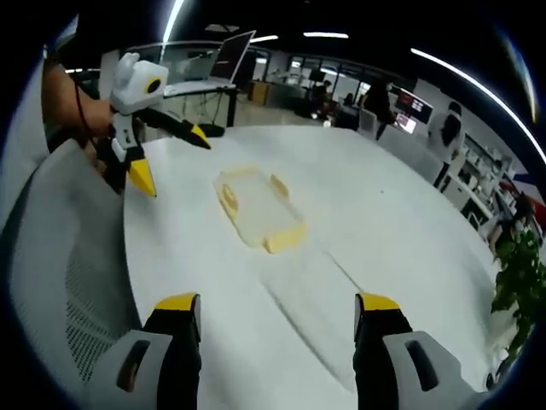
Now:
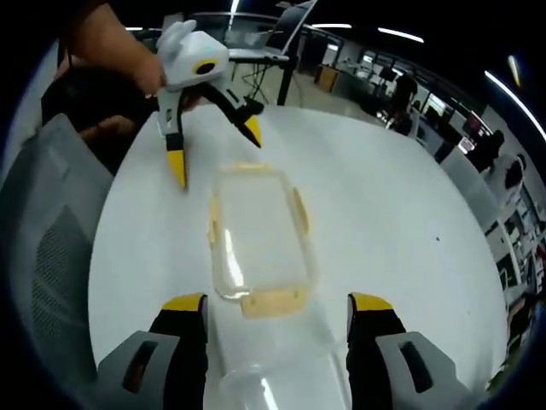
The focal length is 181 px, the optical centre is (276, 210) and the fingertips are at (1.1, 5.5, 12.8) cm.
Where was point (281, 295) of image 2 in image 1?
[287, 235]
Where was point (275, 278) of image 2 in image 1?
[279, 227]
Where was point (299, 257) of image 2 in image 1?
[288, 213]
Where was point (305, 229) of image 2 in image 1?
[286, 197]
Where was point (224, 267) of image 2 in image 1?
[245, 228]
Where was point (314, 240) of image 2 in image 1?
[294, 201]
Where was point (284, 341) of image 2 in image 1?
[299, 259]
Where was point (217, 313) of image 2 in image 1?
[250, 255]
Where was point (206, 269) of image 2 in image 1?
[232, 233]
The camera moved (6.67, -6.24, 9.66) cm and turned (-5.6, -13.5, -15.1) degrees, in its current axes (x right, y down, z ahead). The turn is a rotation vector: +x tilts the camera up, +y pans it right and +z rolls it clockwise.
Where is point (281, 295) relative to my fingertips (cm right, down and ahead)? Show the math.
In image 1: (287, 235)
Lens distortion: too large to triangulate
Depth ≈ 16.6 cm
Right of the camera ≈ 0.5 cm
Down from the camera ≈ 8.5 cm
Offset = (right, down, depth) - fingertips = (0.5, 8.5, 16.6) - (1.1, 5.5, 12.8) = (-0.6, 3.0, 3.8) cm
Would the fingertips close on that exact spot? no
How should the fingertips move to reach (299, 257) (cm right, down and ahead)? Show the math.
In image 1: (288, 213)
Lens distortion: small
Corrected for the turn = (288, 213) rotated by (5.6, 13.5, 15.1) degrees = (333, 204)
Parallax in y = 204 - 257 = -53 px
Pixels from centre = 204 - 210 = -6 px
Depth = (focal length × move down - pixels from centre × move ahead) / parallax = (181 × (-6.24) - (-6) × 9.66) / (-53) = (-1129.44 - (-57.96)) / (-53) = -1071.48 / (-53) = 20.2 cm
Right of the camera ≈ 2.6 cm
Down from the camera ≈ 5.4 cm
Offset = (right, down, depth) - fingertips = (2.6, 5.4, 20.2) - (1.1, 5.5, 12.8) = (1.5, -0.1, 7.4) cm
Would the fingertips close on that exact spot? no
